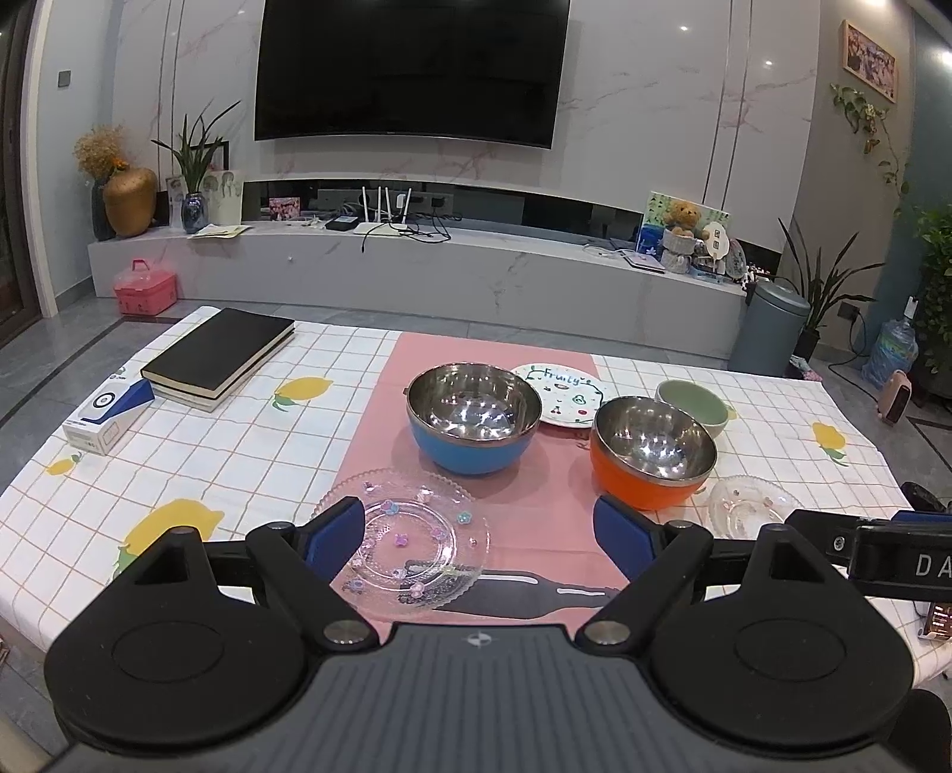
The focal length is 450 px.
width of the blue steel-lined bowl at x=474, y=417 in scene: 12.2 cm
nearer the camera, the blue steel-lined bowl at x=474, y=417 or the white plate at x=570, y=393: the blue steel-lined bowl
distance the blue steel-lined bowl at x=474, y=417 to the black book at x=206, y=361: 37.2 cm
